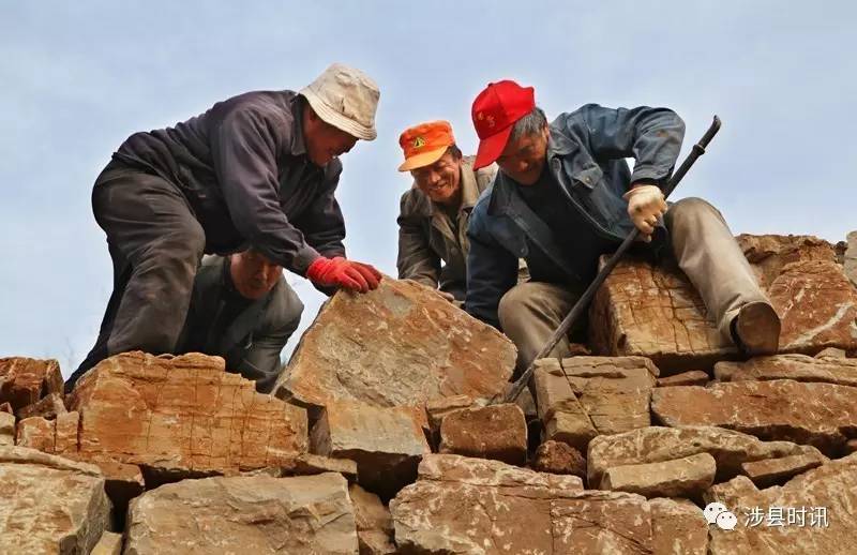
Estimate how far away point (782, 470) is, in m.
5.703
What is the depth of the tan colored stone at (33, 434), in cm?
544.1
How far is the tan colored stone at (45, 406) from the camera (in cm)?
577.7
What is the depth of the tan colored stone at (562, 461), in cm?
582.0
